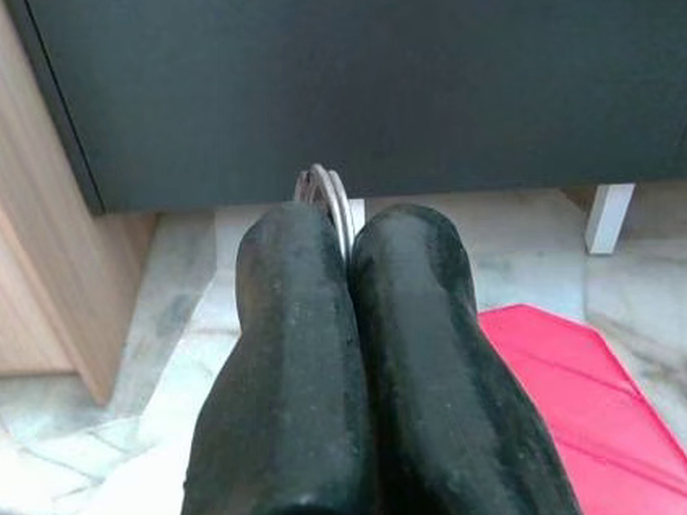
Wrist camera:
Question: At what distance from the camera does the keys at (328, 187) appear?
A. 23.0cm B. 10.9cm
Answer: B

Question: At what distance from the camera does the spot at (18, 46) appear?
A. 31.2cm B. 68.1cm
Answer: B

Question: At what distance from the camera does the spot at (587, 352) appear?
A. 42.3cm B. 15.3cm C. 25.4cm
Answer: A

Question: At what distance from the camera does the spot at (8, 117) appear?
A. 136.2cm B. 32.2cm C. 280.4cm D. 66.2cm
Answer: D

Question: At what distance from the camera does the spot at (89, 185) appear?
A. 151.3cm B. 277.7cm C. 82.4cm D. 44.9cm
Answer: C

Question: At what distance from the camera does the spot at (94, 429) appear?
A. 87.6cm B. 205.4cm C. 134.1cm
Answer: A

